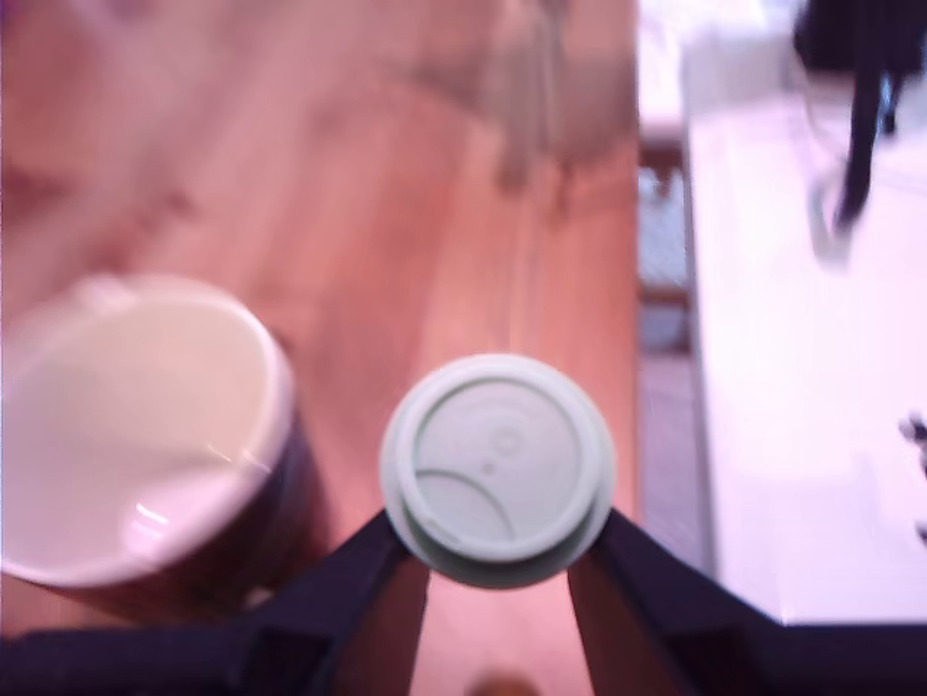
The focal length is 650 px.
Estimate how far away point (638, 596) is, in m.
0.082
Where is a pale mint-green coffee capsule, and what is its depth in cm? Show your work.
Location: (498, 466)
Endpoints: (380, 471), (614, 471)
Size in pixels = 614 - 380 = 234 px
Actual size ≈ 3.5 cm
Distance = focal length · actual size / size in pixels = 650 · 3.5 / 234 = 9.7 cm
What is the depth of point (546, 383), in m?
0.102
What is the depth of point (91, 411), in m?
0.195
